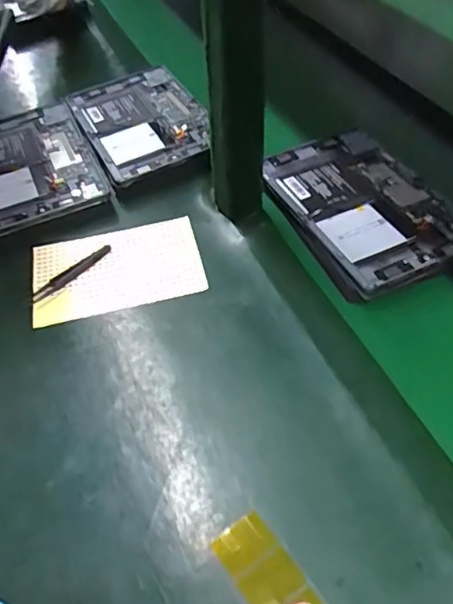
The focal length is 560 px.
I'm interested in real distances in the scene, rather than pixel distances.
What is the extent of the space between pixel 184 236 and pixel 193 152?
137mm

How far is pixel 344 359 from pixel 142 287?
24.8cm

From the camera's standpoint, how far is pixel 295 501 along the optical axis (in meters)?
0.448

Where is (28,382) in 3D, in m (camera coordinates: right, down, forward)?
(-0.194, 0.079, 0.549)

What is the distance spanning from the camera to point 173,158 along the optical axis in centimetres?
72.5

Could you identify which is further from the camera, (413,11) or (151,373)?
(413,11)

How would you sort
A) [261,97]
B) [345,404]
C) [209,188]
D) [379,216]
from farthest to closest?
[209,188]
[379,216]
[261,97]
[345,404]

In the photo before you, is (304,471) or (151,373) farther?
(151,373)

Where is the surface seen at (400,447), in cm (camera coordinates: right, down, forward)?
(14.2, 11.8, 46.5)

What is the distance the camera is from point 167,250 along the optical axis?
66.1 centimetres

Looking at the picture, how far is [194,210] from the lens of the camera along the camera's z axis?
68.1 centimetres

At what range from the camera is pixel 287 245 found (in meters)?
0.615

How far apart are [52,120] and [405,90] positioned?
531mm

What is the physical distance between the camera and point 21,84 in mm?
1014

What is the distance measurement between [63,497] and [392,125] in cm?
70.2

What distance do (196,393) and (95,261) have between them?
223 mm

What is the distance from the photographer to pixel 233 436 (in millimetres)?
489

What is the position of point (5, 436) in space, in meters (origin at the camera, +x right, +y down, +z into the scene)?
(-0.202, 0.122, 0.512)

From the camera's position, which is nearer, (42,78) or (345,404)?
(345,404)

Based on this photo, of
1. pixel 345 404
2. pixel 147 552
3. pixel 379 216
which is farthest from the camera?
pixel 379 216

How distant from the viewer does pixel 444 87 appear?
163.3 centimetres

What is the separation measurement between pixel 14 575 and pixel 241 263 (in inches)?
13.88

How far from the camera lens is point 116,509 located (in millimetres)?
460
